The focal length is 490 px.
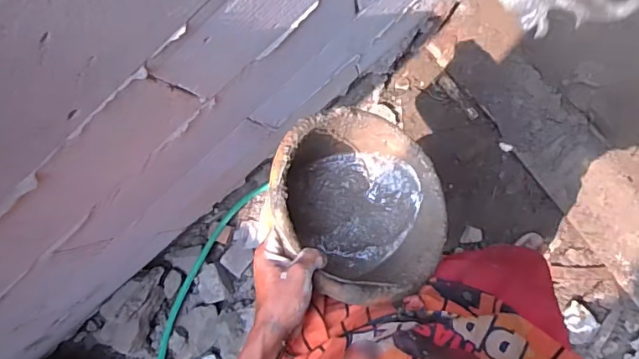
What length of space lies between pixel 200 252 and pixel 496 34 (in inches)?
41.55

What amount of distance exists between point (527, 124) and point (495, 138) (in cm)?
9.3

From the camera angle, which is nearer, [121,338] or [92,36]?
[92,36]

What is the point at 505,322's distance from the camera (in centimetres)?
41.9

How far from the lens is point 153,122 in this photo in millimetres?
610

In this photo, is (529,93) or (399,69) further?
(399,69)

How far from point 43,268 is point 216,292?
2.411 feet

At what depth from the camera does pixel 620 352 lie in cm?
133.0

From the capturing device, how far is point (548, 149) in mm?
1317

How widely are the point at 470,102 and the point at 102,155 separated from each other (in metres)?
1.065

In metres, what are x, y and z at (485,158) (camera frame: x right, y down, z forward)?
(0.474, -0.059, 1.386)

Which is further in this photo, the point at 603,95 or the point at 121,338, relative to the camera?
the point at 121,338

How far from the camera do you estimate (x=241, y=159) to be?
1.130 metres

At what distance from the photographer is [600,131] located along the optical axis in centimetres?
123.9

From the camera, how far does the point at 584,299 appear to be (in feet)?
4.553

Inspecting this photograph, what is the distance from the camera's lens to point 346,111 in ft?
2.087

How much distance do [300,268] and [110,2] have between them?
295 mm

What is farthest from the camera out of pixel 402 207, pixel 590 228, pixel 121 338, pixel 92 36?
pixel 121 338

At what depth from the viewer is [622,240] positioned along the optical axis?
1330 millimetres

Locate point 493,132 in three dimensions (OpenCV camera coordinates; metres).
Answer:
(0.488, -0.133, 1.365)

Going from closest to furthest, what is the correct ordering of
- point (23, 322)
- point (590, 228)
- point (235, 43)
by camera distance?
point (235, 43) → point (23, 322) → point (590, 228)

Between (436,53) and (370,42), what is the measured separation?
14.44 inches

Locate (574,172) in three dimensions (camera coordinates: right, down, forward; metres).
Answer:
(0.684, -0.019, 1.303)
